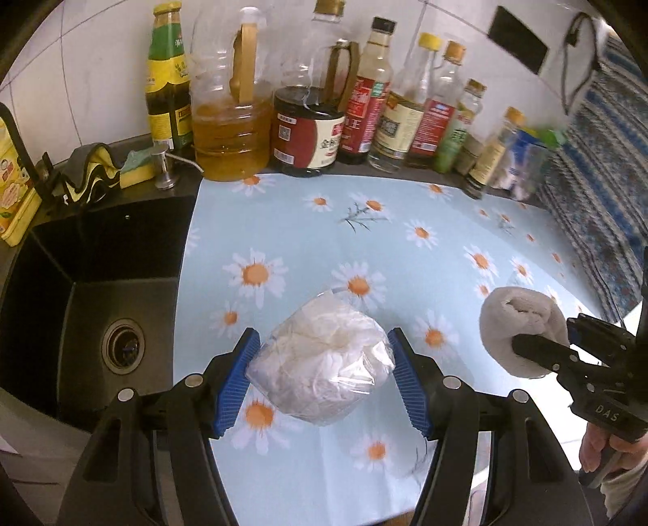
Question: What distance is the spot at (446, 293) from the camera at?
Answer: Looks like 0.272 m.

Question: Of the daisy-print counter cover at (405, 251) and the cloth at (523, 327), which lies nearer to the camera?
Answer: It looks like the cloth is nearer.

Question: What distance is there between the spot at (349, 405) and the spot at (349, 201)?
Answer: I'd say 0.283 m.

